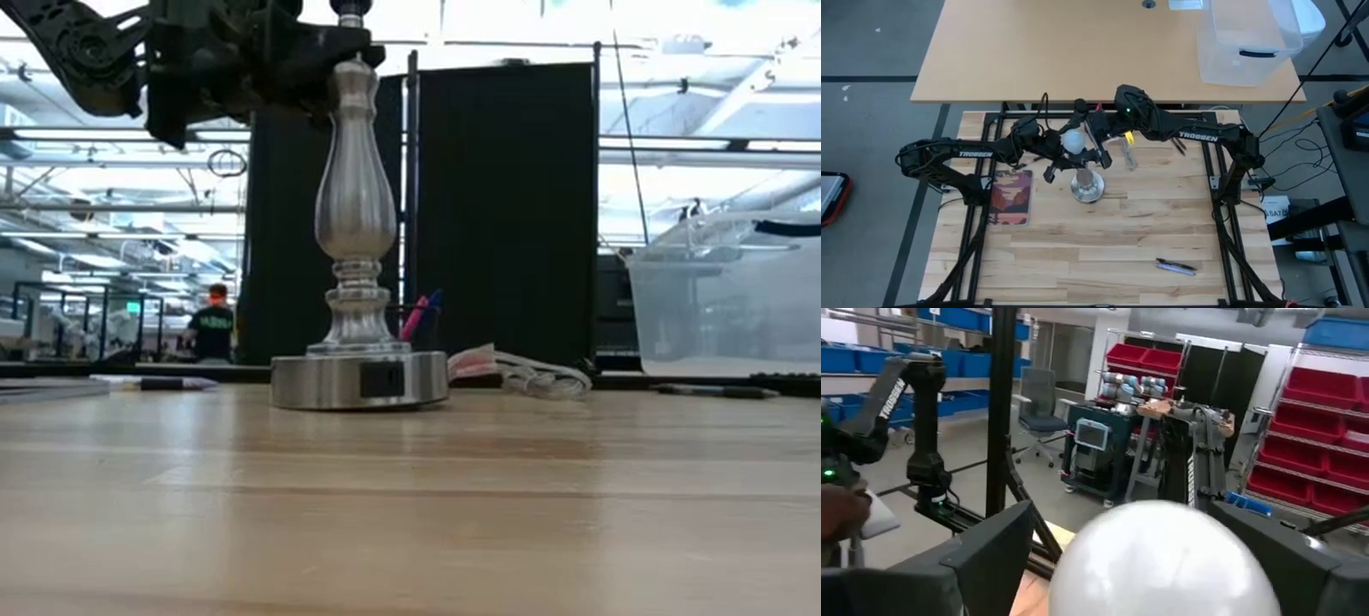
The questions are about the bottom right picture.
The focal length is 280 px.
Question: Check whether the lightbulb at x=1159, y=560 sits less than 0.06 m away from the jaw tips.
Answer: Yes.

